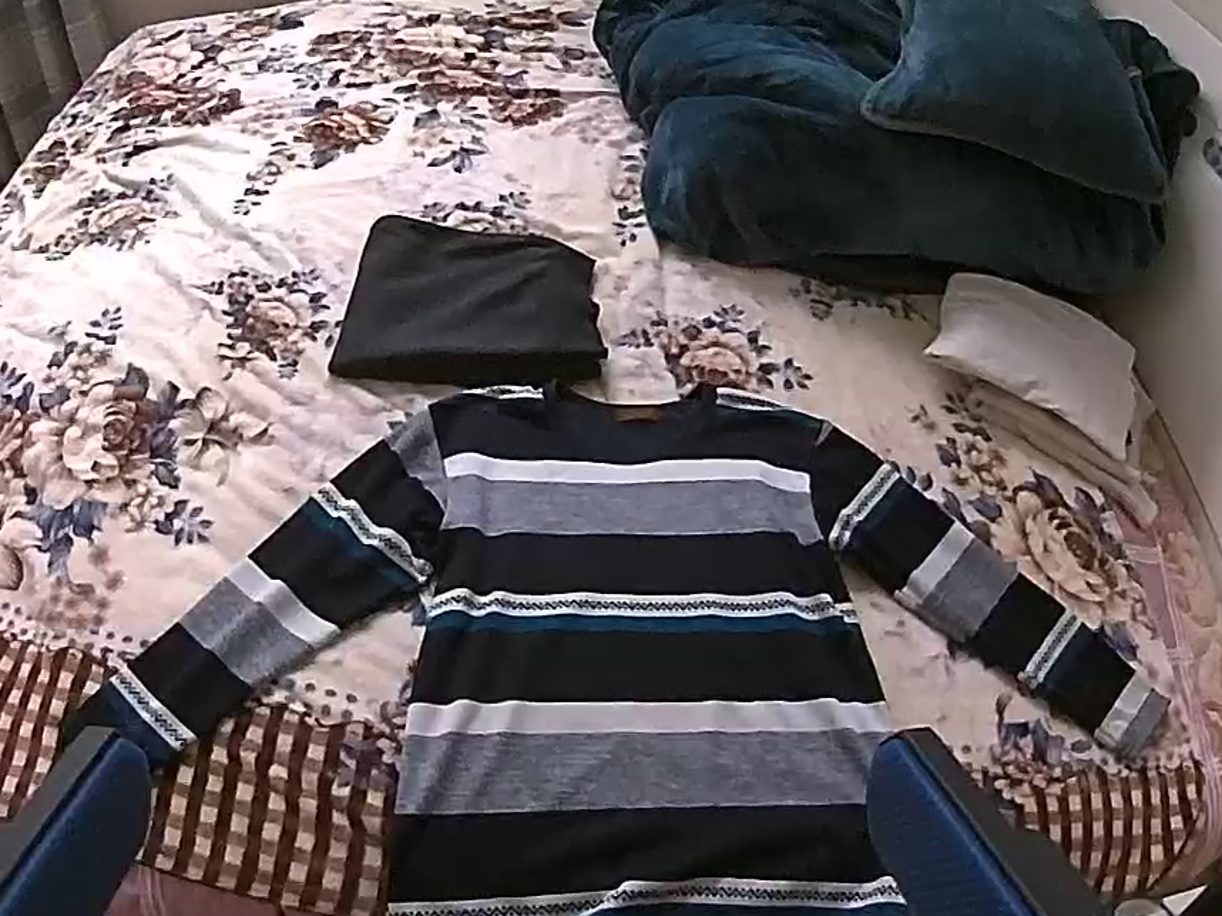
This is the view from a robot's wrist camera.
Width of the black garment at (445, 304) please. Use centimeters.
30.1
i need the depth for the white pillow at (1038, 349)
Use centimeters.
95.6
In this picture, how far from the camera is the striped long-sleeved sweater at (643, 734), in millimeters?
718
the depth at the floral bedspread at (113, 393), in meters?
0.984
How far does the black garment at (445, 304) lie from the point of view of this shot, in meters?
1.029
